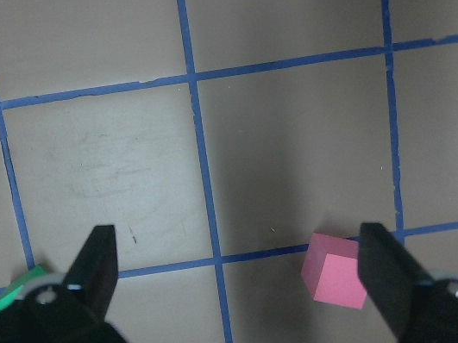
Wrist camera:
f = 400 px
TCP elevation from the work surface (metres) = 0.336
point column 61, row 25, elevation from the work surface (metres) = 0.000
